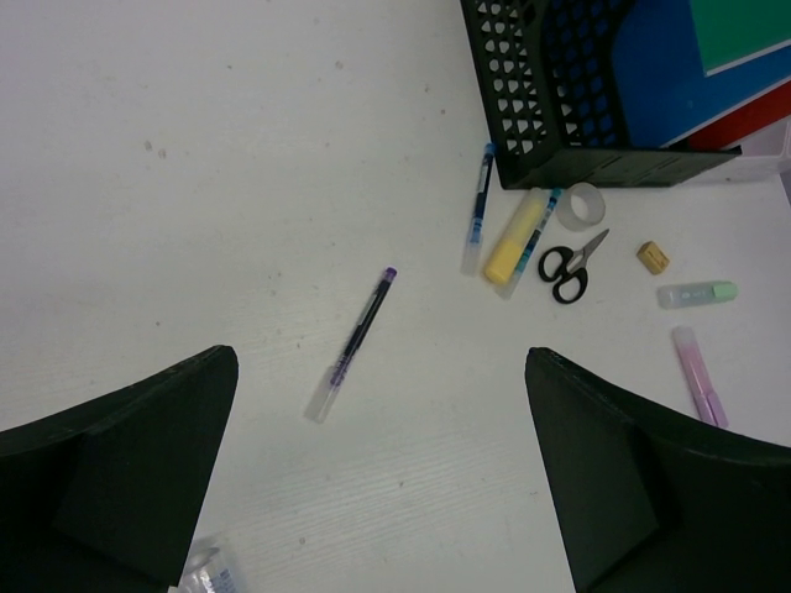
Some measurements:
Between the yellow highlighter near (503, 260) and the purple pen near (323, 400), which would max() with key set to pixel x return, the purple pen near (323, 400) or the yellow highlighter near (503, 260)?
the yellow highlighter
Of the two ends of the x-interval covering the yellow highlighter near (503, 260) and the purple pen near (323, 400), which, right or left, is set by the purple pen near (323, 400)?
left
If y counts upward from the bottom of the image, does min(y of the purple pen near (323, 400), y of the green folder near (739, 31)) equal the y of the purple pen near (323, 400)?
yes
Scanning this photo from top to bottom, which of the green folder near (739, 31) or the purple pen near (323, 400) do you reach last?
the purple pen
